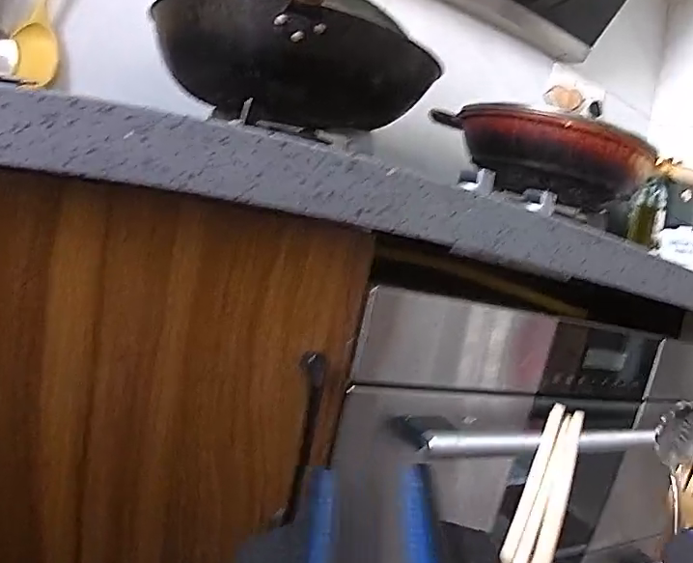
Q: Give a pixel on the red pan, and its distance along the optical axis in centimeters. Don't guess: give N/A if it isn't shown.
A: [555, 142], 76.0 cm
Q: Point to a black wok, then give the depth in centimeters. Don't guess: give N/A if it isn't shown.
A: [294, 55], 55.4 cm
Q: What distance is there between the spot at pixel [184, 233] and the spot at pixel [322, 202] (centimeters)?
A: 8.7
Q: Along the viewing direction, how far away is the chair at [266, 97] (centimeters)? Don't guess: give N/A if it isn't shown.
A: N/A
Q: From this vantage point, how far off is the grey counter at [34, 132] (centimeters)? Don't guess: give N/A if it isn't shown.
A: 28.1
